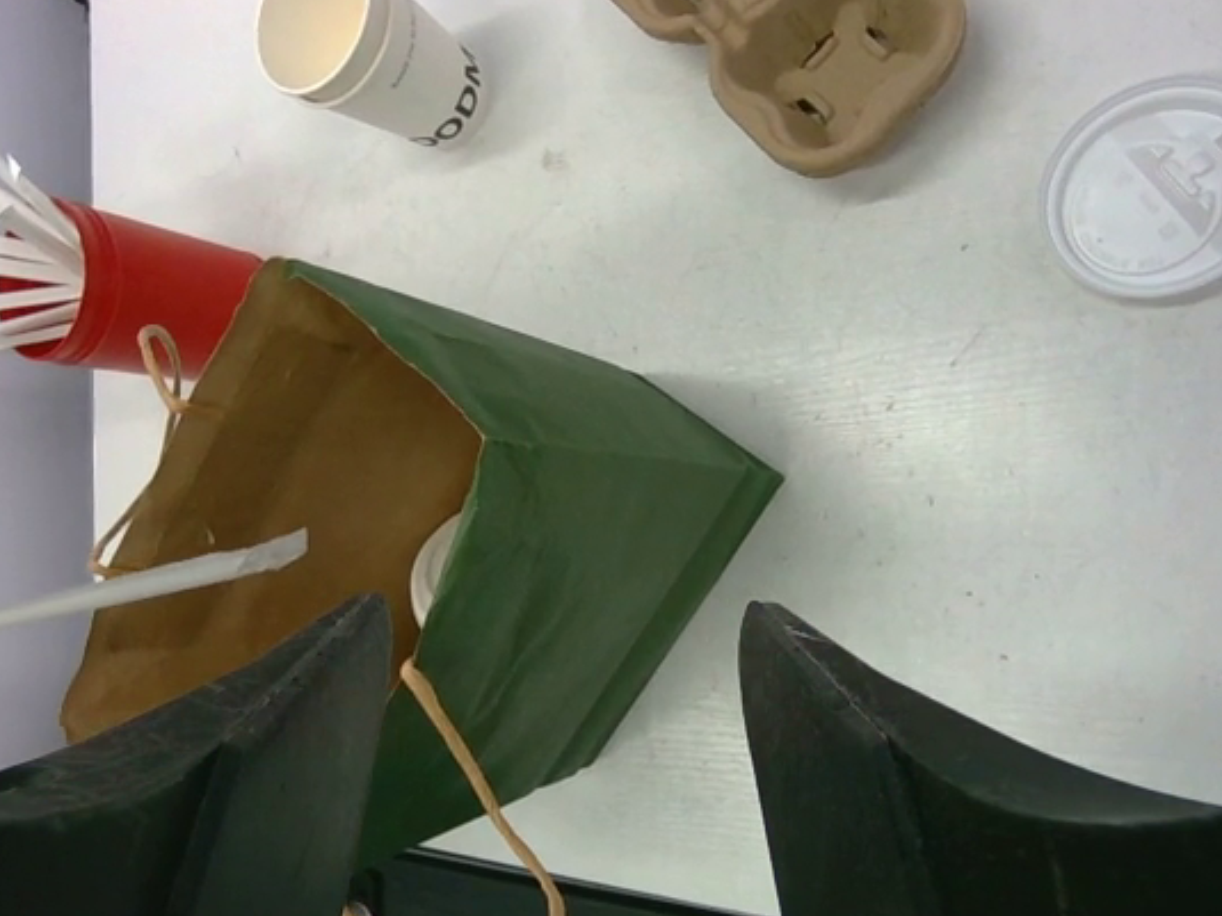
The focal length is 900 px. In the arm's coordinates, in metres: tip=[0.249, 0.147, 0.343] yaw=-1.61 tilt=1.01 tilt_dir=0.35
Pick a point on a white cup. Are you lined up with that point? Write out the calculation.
White cup: at (389, 62)
Where the gripper would land if lowered vertically: (926, 562)
Gap right in the picture: about -0.259 m
Gap up in the picture: about 0.272 m
Picture right, in the arm's axes = (cos(yaw), sin(yaw)) = (cos(-1.61), sin(-1.61)) = (-0.039, -0.999)
Picture up, in the arm's axes = (-sin(yaw), cos(yaw)) = (0.999, -0.039)
Move = gap right * picture right + gap up * picture up = -0.259 * (-0.039, -0.999) + 0.272 * (0.999, -0.039) = (0.282, 0.248) m
Goal = tip + move = (0.249, 0.147) + (0.282, 0.248) = (0.531, 0.395) m
Distance to move = sqrt(0.282^2 + 0.248^2) = 0.376 m
Lined up (within 0.02 m)? 0.376 >= 0.02, so no
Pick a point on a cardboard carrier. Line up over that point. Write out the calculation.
Cardboard carrier: at (800, 51)
Where the gripper would land if lowered vertically: (926, 562)
Gap right in the picture: about -0.054 m
Gap up in the picture: about 0.260 m
Picture right, in the arm's axes = (cos(yaw), sin(yaw)) = (cos(-1.61), sin(-1.61)) = (-0.039, -0.999)
Picture up, in the arm's axes = (-sin(yaw), cos(yaw)) = (0.999, -0.039)
Move = gap right * picture right + gap up * picture up = -0.054 * (-0.039, -0.999) + 0.260 * (0.999, -0.039) = (0.262, 0.044) m
Goal = tip + move = (0.249, 0.147) + (0.262, 0.044) = (0.511, 0.191) m
Distance to move = sqrt(0.262^2 + 0.044^2) = 0.266 m
Lined up before the move (within 0.02 m)? 0.266 >= 0.02, so no
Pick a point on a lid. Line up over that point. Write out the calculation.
Lid: at (1170, 190)
Where the gripper would land if lowered vertically: (926, 562)
Gap right in the picture: about 0.105 m
Gap up in the picture: about 0.165 m
Picture right, in the arm's axes = (cos(yaw), sin(yaw)) = (cos(-1.61), sin(-1.61)) = (-0.039, -0.999)
Picture up, in the arm's axes = (-sin(yaw), cos(yaw)) = (0.999, -0.039)
Move = gap right * picture right + gap up * picture up = 0.105 * (-0.039, -0.999) + 0.165 * (0.999, -0.039) = (0.161, -0.111) m
Goal = tip + move = (0.249, 0.147) + (0.161, -0.111) = (0.410, 0.036) m
Distance to move = sqrt(0.161^2 + (-0.111)^2) = 0.196 m
Lined up before the move (within 0.02 m)? 0.196 >= 0.02, so no
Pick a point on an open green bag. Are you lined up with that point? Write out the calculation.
Open green bag: at (606, 508)
Where the gripper would land if lowered vertically: (926, 562)
Gap right in the picture: about -0.081 m
Gap up in the picture: about 0.023 m
Picture right, in the arm's axes = (cos(yaw), sin(yaw)) = (cos(-1.61), sin(-1.61)) = (-0.039, -0.999)
Picture up, in the arm's axes = (-sin(yaw), cos(yaw)) = (0.999, -0.039)
Move = gap right * picture right + gap up * picture up = -0.081 * (-0.039, -0.999) + 0.023 * (0.999, -0.039) = (0.026, 0.080) m
Goal = tip + move = (0.249, 0.147) + (0.026, 0.080) = (0.275, 0.227) m
Distance to move = sqrt(0.026^2 + 0.080^2) = 0.084 m
Lined up (within 0.02 m)? 0.084 >= 0.02, so no
